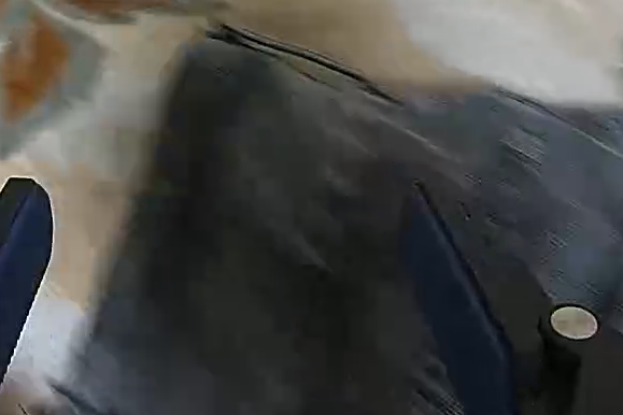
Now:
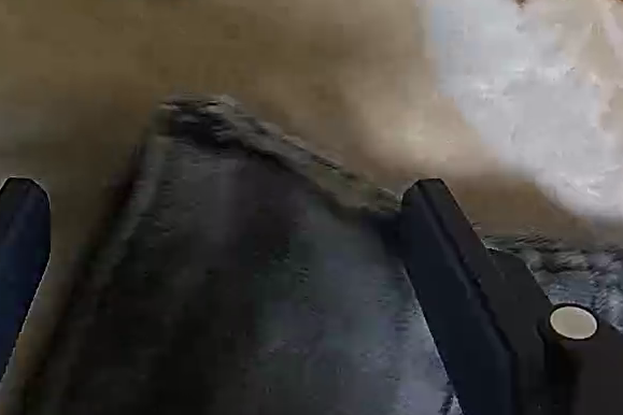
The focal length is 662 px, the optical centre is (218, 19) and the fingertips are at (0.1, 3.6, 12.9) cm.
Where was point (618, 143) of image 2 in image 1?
[567, 52]
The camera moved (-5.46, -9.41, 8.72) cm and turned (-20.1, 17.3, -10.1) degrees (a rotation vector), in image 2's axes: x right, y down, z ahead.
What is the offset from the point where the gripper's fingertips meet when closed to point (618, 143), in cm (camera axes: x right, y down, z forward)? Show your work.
Match in image 1: (567, 52)
Lens distortion: large, but it mostly cancels out here
Without the rotation = (567, 52) rotated by (20.1, -17.3, 10.1) degrees = (356, -137)
Parallax in y = -137 - 143 = -280 px
Pixels from centre = -137 - 19 = -156 px
Depth = (focal length * move down - pixels from centre * move ahead) / parallax = (662 * (-9.41) - (-156) * 8.72) / (-280) = (-6229.42 - (-1360.32)) / (-280) = -4869.1 / (-280) = 17.4 cm
Right of the camera ≈ 12.3 cm
Down from the camera ≈ 3.8 cm
Offset = (right, down, depth) - fingertips = (12.3, 3.8, 17.4) - (0.1, 3.6, 12.9) = (12.2, 0.2, 4.5) cm
Between the fingers? no
